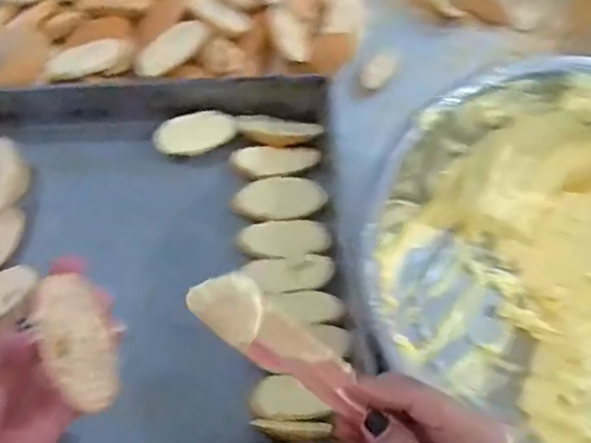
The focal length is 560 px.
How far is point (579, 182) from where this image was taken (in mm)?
623

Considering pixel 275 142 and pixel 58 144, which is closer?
pixel 58 144

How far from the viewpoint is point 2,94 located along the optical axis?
1.783 feet

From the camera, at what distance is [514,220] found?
2.039 ft

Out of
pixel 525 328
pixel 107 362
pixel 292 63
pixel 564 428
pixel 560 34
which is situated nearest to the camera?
pixel 107 362

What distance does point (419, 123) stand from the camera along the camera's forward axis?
1.669ft

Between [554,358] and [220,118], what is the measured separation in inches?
15.54

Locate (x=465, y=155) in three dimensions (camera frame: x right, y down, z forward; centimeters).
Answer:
(15.7, -5.9, 61.4)

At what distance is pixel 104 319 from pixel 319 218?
12.18 inches

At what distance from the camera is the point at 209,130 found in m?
0.591

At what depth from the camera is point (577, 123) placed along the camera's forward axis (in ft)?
1.940

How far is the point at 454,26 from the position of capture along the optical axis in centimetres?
75.4

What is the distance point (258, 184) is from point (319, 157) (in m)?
0.072

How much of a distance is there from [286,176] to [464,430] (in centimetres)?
34.5

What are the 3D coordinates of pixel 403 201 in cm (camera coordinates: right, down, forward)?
(9.9, -1.6, 59.5)

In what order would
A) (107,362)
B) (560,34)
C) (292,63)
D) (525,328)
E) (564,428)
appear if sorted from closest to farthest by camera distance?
1. (107,362)
2. (564,428)
3. (525,328)
4. (292,63)
5. (560,34)

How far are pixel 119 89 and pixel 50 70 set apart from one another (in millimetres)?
81

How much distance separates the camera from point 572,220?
61.5 centimetres

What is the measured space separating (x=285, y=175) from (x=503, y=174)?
0.208 meters

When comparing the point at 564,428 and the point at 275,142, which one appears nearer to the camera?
the point at 564,428

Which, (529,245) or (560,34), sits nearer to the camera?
(529,245)

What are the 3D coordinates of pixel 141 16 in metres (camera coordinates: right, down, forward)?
(-0.182, -0.235, 0.656)

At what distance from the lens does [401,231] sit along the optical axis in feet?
2.003
